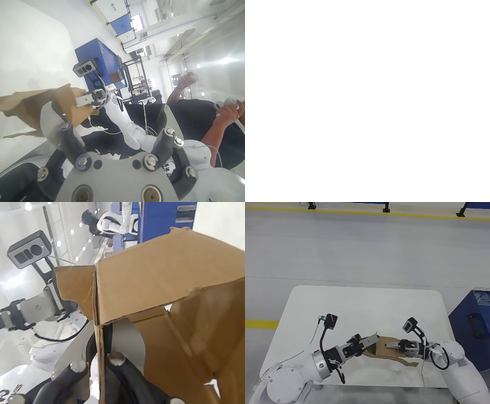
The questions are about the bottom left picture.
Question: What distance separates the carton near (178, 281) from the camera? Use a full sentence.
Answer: The carton near (178, 281) is at a depth of 9.6 cm.

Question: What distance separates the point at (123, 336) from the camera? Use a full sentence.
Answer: The point at (123, 336) is at a depth of 10.0 cm.

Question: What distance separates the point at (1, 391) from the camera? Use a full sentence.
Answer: The point at (1, 391) is at a depth of 32.6 cm.

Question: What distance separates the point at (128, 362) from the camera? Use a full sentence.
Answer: The point at (128, 362) is at a depth of 8.4 cm.

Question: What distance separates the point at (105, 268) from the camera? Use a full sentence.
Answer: The point at (105, 268) is at a depth of 13.3 cm.

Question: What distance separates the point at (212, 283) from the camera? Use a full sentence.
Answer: The point at (212, 283) is at a depth of 9.2 cm.

